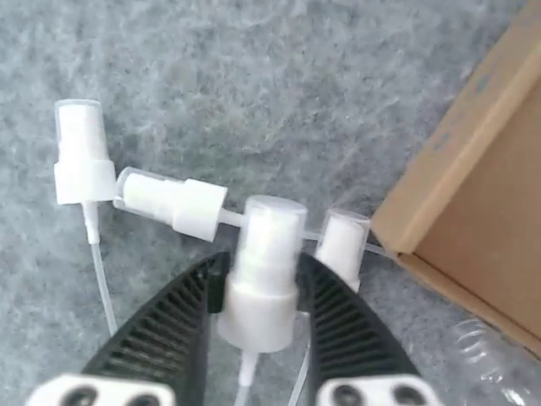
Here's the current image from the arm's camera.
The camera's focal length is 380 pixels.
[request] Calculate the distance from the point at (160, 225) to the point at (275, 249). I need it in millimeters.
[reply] Roughly 70 millimeters.
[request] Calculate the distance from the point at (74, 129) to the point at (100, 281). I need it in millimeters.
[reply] Roughly 66 millimeters.
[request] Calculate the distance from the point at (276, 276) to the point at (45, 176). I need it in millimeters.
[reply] Roughly 123 millimeters.
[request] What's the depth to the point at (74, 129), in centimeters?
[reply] Roughly 15.9 centimeters.
